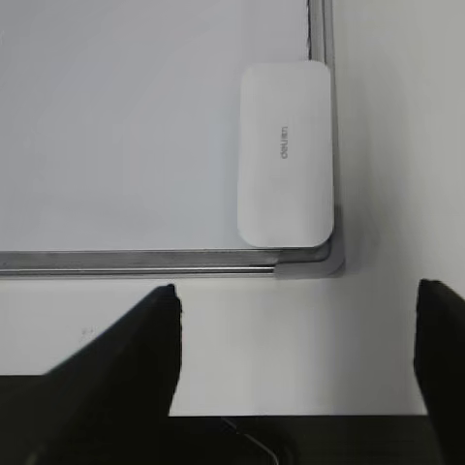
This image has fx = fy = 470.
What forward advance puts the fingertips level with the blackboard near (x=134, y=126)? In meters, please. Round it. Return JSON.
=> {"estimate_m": 0.25}
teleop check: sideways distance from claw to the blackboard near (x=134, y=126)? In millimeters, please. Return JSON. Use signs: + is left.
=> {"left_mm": 113}
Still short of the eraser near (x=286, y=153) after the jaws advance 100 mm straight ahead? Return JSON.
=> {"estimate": true}
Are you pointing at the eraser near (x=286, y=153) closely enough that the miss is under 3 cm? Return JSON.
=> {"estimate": true}
